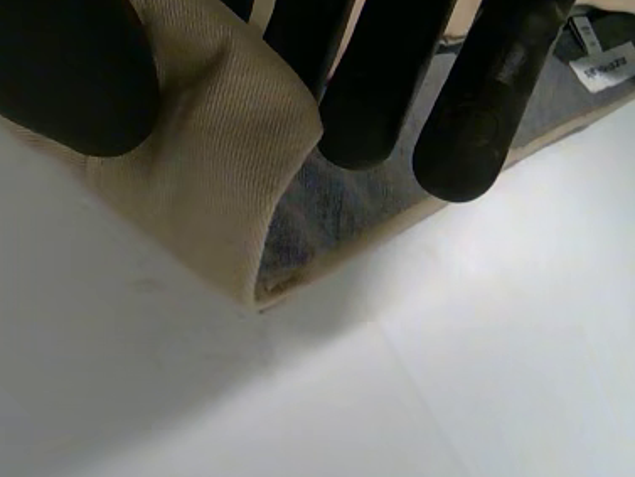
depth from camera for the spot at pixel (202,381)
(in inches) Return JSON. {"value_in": 4.9}
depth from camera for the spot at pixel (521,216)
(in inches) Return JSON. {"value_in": 8.6}
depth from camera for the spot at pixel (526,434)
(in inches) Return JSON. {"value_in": 6.7}
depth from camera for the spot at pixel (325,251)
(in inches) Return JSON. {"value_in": 6.2}
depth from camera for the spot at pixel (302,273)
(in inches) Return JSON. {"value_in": 5.9}
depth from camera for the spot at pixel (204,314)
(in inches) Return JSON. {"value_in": 5.1}
